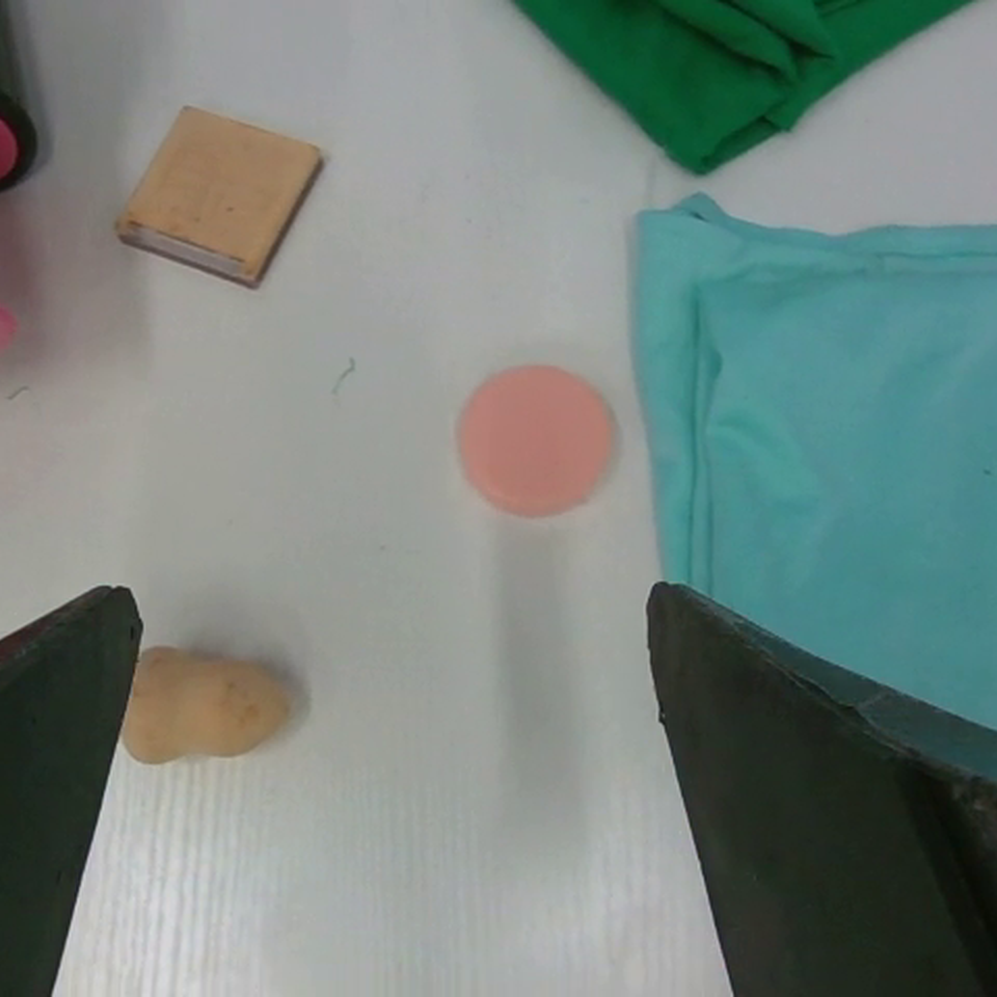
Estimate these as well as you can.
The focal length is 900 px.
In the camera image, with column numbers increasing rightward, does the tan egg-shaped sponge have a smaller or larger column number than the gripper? Smaller
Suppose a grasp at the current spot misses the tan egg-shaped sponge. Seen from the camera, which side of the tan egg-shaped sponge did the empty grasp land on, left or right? Right
